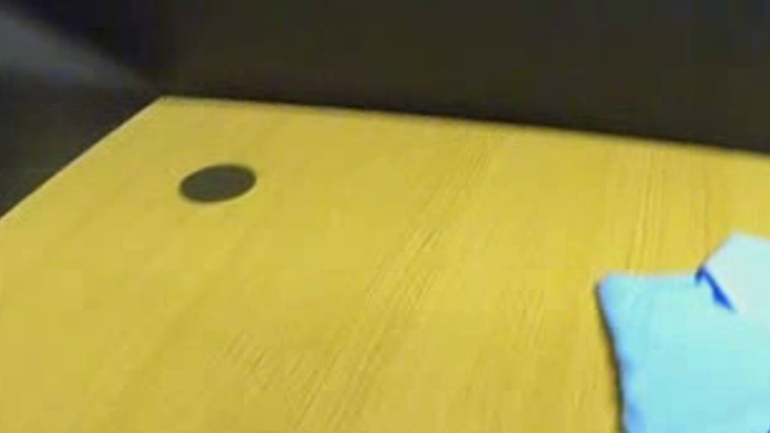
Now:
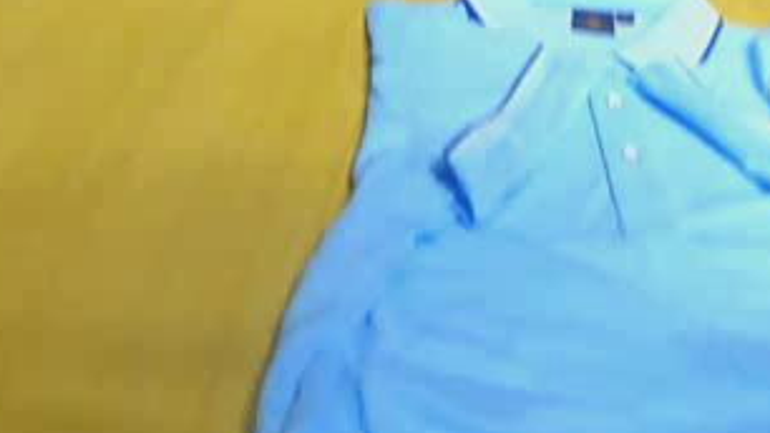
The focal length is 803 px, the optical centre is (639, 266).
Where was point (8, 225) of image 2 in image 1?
out of view
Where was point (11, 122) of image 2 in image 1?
[178, 395]
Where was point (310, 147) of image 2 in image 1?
out of view
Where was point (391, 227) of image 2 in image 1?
out of view
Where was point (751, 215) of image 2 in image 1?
out of view
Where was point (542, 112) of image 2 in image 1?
out of view
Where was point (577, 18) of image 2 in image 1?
out of view
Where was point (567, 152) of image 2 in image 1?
out of view
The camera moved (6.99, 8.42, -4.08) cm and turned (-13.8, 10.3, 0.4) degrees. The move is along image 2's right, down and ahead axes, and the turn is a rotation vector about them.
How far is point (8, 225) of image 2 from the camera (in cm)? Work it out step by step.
In image 1: out of view, so can't triangulate
Estimated depth ≈ 28.8 cm
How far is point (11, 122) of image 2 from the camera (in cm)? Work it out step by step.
In image 1: (178, 395)
Lens distortion: too large to triangulate
Estimated depth ≈ 33.4 cm
